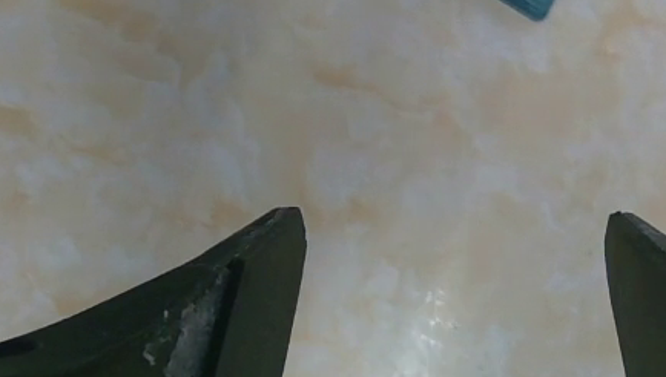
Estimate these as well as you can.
Distance of the point at (13,166) from the lens, in cm? Digits only.
Answer:
26.6
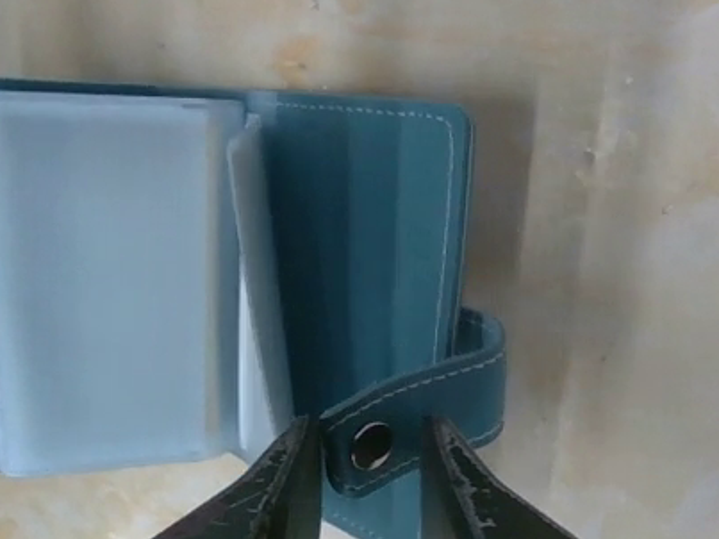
Distance of the point at (354,75) from the lens, in cm? Digits only.
Answer:
19.3
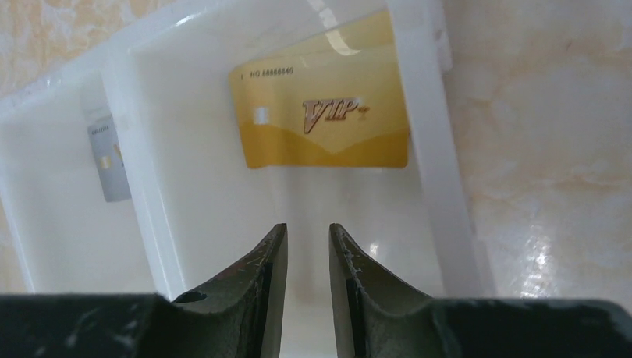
Distance of the point at (150,188) from the lens, in cm? Digits only.
Answer:
14.7
